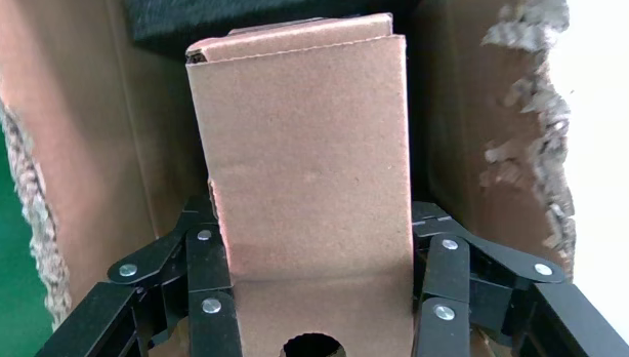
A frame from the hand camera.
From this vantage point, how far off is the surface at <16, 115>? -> 9.8in
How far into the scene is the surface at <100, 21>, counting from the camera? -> 14.2in
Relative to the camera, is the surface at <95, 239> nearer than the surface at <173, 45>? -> Yes
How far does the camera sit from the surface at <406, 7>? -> 16.4in
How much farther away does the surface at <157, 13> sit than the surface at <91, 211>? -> 2.7in
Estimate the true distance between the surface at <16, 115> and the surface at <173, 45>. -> 8.0in
